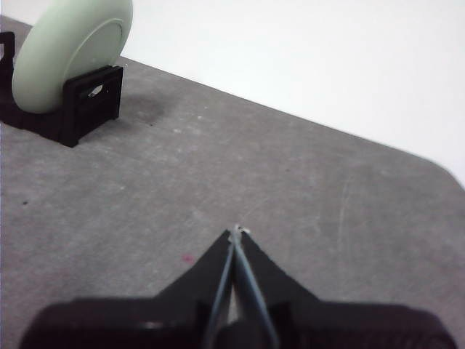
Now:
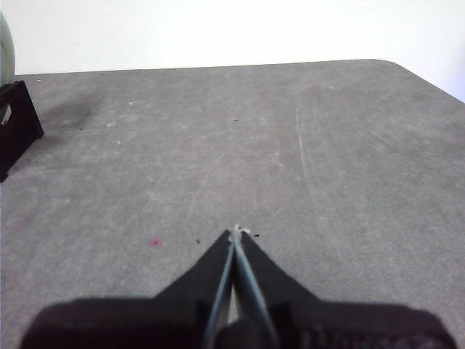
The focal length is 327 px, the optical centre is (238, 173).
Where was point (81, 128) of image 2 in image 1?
[151, 124]
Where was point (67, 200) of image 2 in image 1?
[123, 187]
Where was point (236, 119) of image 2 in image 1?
[288, 169]
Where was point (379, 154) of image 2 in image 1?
[413, 257]
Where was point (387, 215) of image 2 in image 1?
hidden
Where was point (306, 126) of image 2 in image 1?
[351, 201]
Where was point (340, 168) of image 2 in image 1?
[373, 256]
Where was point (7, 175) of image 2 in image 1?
[77, 143]
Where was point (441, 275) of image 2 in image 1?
out of view
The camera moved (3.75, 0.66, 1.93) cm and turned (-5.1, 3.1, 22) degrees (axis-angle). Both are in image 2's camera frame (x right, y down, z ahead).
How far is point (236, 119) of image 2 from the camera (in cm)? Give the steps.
In image 1: (288, 169)
Lens distortion: small
Without the rotation = (288, 169) rotated by (5.1, -3.1, -22) degrees = (260, 125)
Shift in x = 260 - 236 = 24 px
Pixels from centre = 260 - 238 = 22 px
Depth = (focal length · move right - pixels from centre · move ahead) / shift = (327 · 3.75 - 22 · 1.93) / 24 = (1226.25 - 42.46) / 24 = 1183.79 / 24 = 49.3 cm
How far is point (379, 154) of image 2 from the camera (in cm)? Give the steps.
In image 1: (413, 257)
Lens distortion: small
Without the rotation = (413, 257) rotated by (5.1, -3.1, -22) degrees = (402, 160)
Shift in x = 402 - 379 = 23 px
Pixels from centre = 402 - 238 = 164 px
Depth = (focal length · move right - pixels from centre · move ahead) / shift = (327 · 3.75 - 164 · 1.93) / 23 = (1226.25 - 316.52) / 23 = 909.73 / 23 = 39.6 cm
